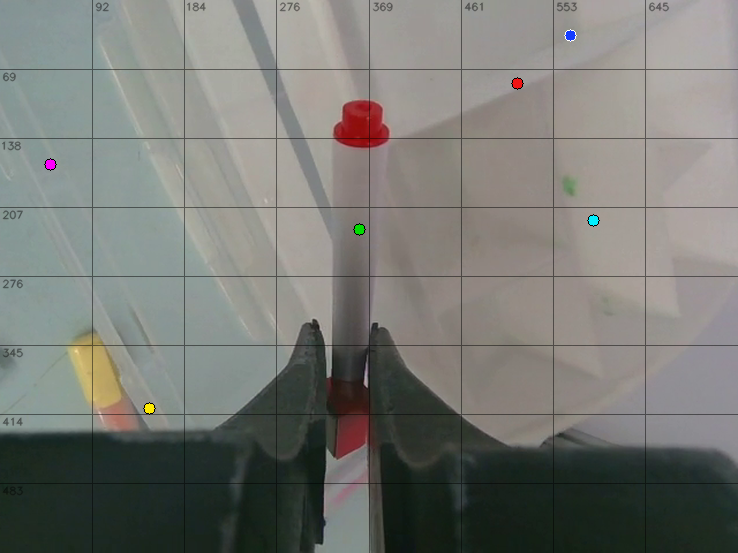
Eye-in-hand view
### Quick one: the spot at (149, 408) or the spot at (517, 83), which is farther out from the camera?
the spot at (149, 408)

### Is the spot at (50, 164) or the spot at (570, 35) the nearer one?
the spot at (570, 35)

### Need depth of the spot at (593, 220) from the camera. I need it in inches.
9.0 inches

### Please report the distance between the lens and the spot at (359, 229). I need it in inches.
3.9 inches

